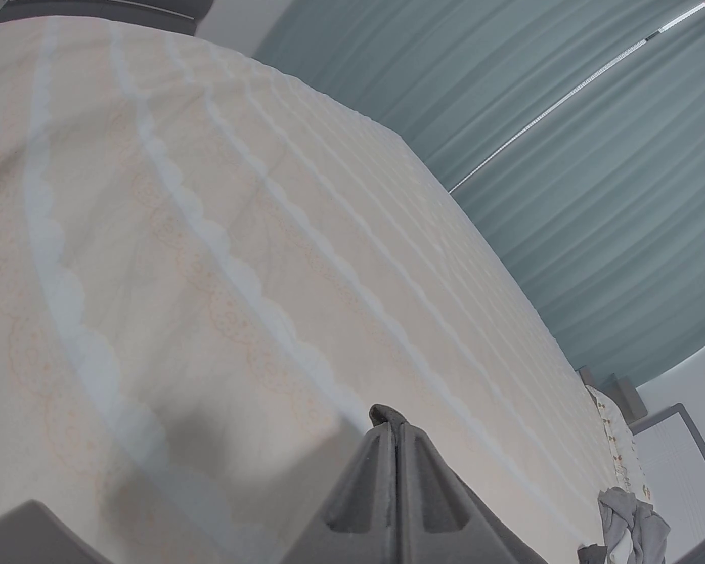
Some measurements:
From where this photo was taken, how far away is the point at (446, 135)? Answer in a sentence. Seen from the camera, the point at (446, 135) lies at a depth of 122.1 centimeters.
What's the distance from my viewpoint to the point at (176, 270)? Answer in a sentence. From the lens, the point at (176, 270) is about 11.0 centimeters away.
How far from the camera would you say the point at (517, 514) is? Answer in a sentence. Seen from the camera, the point at (517, 514) lies at a depth of 14.3 centimeters.
Length of the straight line joining the point at (554, 272) and the point at (517, 514)? Answer in a sentence. In the real scene, the point at (554, 272) and the point at (517, 514) are separated by 139.8 centimeters, point to point.
Estimate how far from the lens the point at (554, 272) is. Answer in a sentence. The point at (554, 272) appears at a camera distance of 115.0 centimeters.
What's the camera depth reading for the point at (282, 146)? Answer in a sentence. The point at (282, 146) has a depth from the camera of 24.9 centimeters.
does the point at (569, 208) sit further than 60 centimeters away from the lens
Yes or no? yes
Say how far the point at (282, 146) is from the point at (597, 310). Answer in a sentence. Between the point at (282, 146) and the point at (597, 310), the distance is 170.9 centimeters.
